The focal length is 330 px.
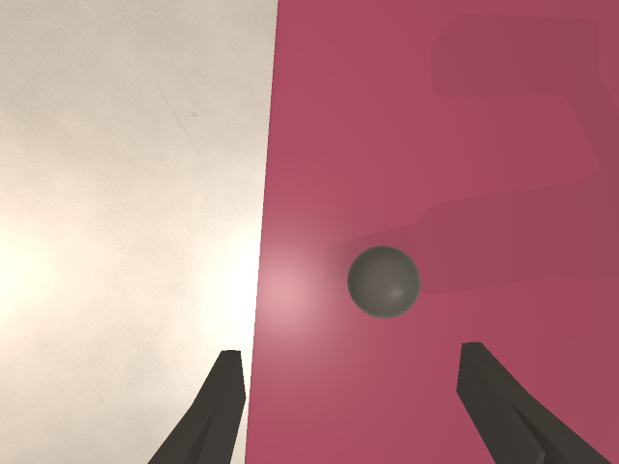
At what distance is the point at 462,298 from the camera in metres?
0.226

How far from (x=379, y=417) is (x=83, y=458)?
0.551 ft

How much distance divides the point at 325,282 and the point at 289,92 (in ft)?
0.352

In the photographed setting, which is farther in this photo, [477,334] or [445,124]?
[477,334]

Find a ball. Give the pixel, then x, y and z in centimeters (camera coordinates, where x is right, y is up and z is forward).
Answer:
(384, 281), at (3.7, -2.4, 16.3)

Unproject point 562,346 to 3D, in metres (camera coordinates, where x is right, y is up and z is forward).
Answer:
(0.204, -0.092, 0.262)

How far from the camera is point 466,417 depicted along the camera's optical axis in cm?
24.2

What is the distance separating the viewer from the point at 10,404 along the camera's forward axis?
0.509 feet

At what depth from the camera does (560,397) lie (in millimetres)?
270

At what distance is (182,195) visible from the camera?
0.537ft

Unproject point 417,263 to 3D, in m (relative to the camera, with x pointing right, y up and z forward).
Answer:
(0.070, -0.020, 0.211)

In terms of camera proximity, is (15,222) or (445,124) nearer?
(15,222)

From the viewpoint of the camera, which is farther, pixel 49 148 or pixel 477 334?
pixel 477 334

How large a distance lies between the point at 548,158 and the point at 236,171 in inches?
8.56

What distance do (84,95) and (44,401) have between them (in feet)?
0.470

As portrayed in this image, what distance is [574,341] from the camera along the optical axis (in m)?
0.265

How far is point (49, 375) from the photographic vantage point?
0.158 m

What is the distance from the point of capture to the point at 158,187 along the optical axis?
16.0cm
